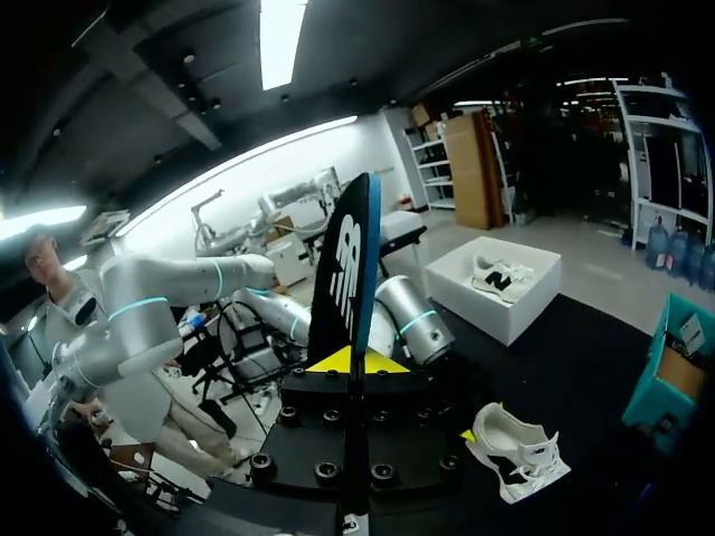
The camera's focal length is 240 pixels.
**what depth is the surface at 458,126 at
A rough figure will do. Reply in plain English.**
Roughly 2.9 m from the viewpoint.

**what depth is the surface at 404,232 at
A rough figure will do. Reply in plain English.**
Roughly 1.8 m from the viewpoint.

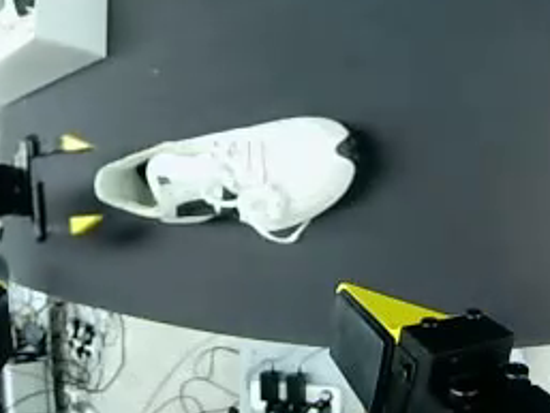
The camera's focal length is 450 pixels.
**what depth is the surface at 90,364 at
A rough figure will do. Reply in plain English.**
Roughly 1.8 m from the viewpoint.

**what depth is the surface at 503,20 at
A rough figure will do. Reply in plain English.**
Roughly 0.4 m from the viewpoint.

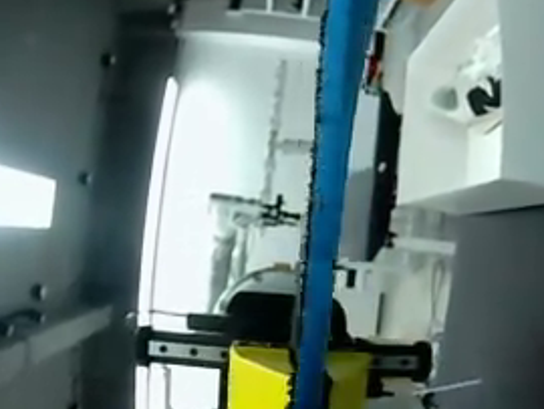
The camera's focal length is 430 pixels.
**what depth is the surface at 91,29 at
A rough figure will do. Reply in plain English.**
Roughly 4.3 m from the viewpoint.

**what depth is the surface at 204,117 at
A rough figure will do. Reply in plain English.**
Roughly 5.1 m from the viewpoint.

